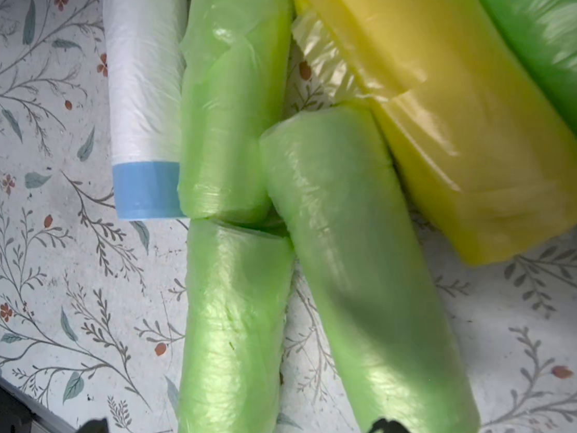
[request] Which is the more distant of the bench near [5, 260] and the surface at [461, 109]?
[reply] the bench near [5, 260]
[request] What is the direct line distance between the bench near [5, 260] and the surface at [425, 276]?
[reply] 32 cm
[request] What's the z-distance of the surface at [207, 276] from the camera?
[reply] 15 cm
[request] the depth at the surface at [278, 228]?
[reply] 17 cm
